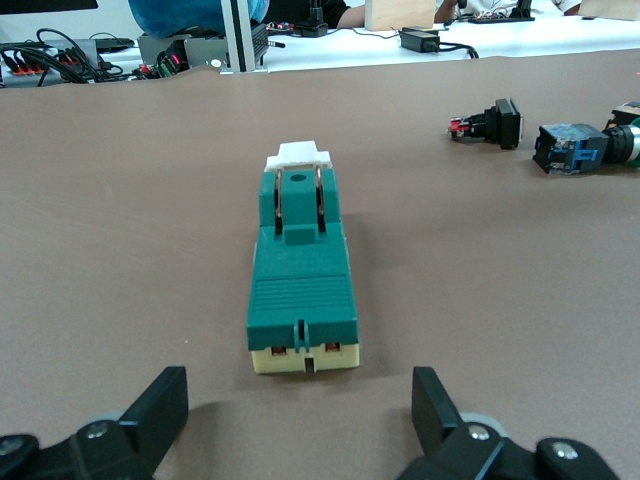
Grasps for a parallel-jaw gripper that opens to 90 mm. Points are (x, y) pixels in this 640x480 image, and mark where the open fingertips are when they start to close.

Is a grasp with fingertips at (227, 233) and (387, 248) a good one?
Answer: Yes

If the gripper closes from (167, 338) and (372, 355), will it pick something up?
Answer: No

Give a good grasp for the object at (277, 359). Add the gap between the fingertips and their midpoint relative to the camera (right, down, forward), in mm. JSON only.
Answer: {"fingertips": [[242, 253], [366, 247]], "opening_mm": 65, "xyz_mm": [-10, 3, 204]}

